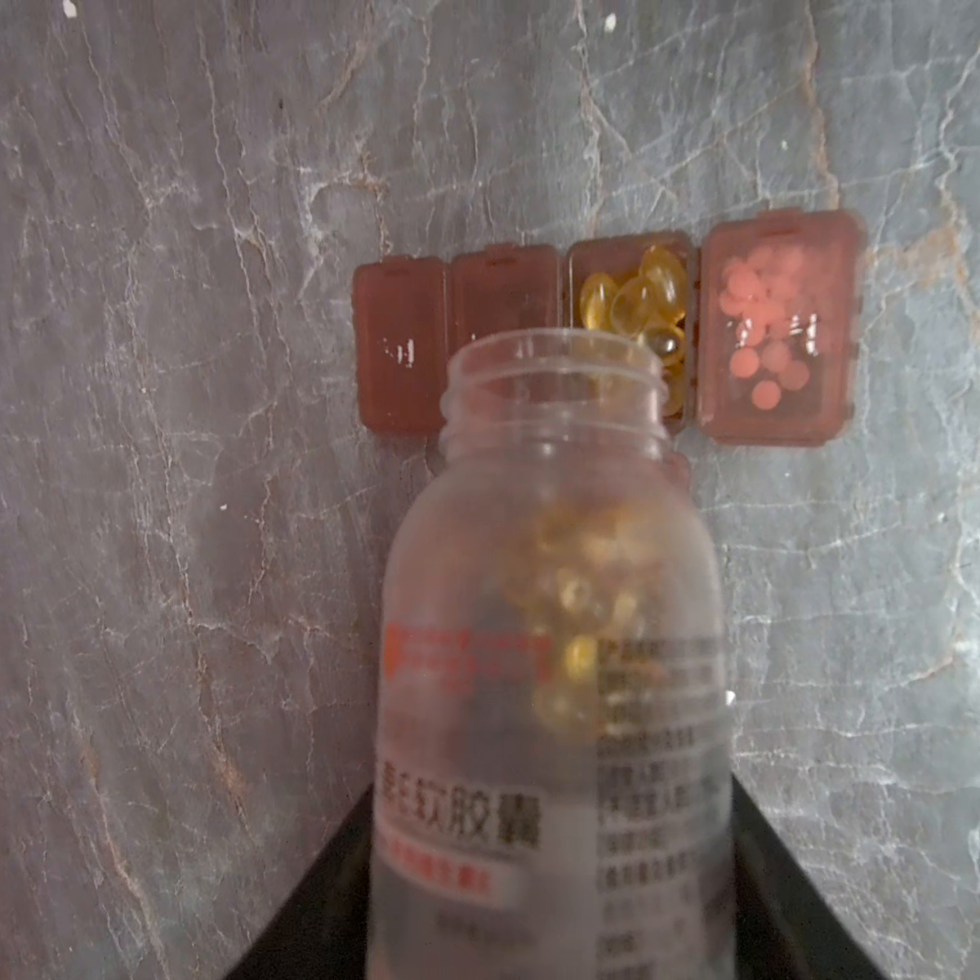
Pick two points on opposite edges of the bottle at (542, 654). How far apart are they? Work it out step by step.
Actual span ≈ 4.4 cm
Edges: (381, 654), (723, 654)
Span in the image = 723 − 381 = 342 px
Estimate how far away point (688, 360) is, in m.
0.112
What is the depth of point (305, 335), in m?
0.176
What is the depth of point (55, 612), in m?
0.259
